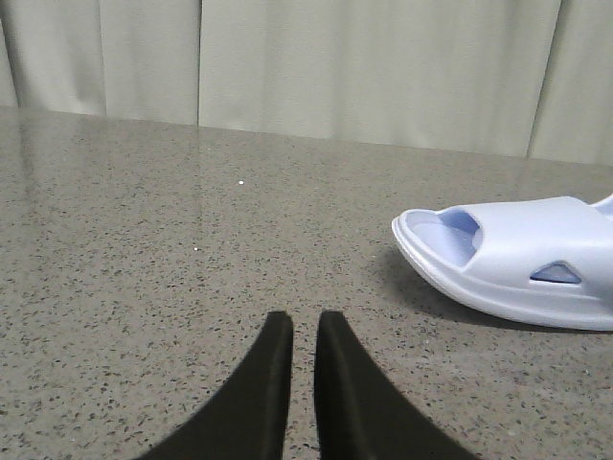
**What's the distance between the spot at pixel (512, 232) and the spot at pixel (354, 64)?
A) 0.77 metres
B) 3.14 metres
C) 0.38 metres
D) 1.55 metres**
C

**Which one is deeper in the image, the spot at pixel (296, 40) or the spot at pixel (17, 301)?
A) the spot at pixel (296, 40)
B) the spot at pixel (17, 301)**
A

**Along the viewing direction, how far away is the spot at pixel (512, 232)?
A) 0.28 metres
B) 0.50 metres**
A

